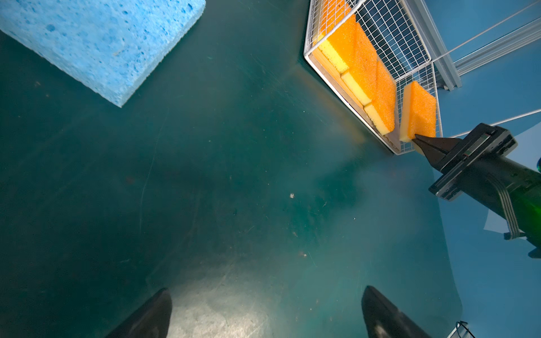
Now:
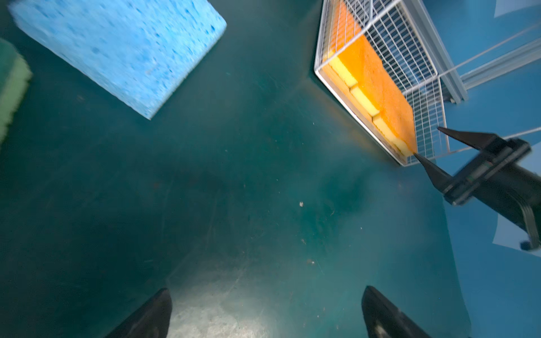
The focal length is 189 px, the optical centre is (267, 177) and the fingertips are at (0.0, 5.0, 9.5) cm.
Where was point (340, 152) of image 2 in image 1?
[332, 142]
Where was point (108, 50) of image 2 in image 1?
[66, 28]
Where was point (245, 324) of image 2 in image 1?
[234, 321]
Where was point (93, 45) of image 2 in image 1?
[48, 22]
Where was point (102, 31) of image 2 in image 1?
[58, 6]
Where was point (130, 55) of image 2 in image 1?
[93, 34]
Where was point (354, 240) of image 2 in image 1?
[347, 231]
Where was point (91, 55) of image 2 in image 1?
[47, 33]
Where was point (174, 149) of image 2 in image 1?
[150, 140]
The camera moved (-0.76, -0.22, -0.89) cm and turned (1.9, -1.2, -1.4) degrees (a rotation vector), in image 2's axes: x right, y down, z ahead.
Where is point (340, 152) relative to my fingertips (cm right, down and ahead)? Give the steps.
Match in image 1: (332, 142)
Lens distortion: small
Corrected for the turn = (332, 142) rotated by (-1.9, 1.2, 1.4) degrees = (337, 150)
Shift in x = 337 − 340 = -3 px, too small to triangulate
Estimated depth ≈ 27.5 cm
Right of the camera ≈ 10.6 cm
Down from the camera ≈ -3.3 cm
From the fingertips = (right, down, depth) − fingertips = (10.6, -3.3, 27.5) − (0.0, 5.0, 9.5) = (10.6, -8.3, 18.0) cm
If I closed now, would that point be between the fingertips? no
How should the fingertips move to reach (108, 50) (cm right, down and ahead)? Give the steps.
Match in image 1: (66, 28)
Lens distortion: small
Corrected for the turn = (66, 28) rotated by (-1.9, 1.2, 1.4) degrees = (83, 36)
Shift in x = 83 − 108 = -25 px
Pixels from centre = 83 − 267 = -184 px
Depth = (focal length × move right − pixels from centre × move ahead) / shift = (189 × (-0.76) − (-184) × (-0.89)) / (-25) = (-143.64 − 163.76) / (-25) = -307.4 / (-25) = 12.3 cm
Right of the camera ≈ -10.3 cm
Down from the camera ≈ -7.8 cm
From the fingertips = (right, down, depth) − fingertips = (-10.3, -7.8, 12.3) − (0.0, 5.0, 9.5) = (-10.3, -12.8, 2.8) cm
If I closed now, would that point be between the fingertips? no
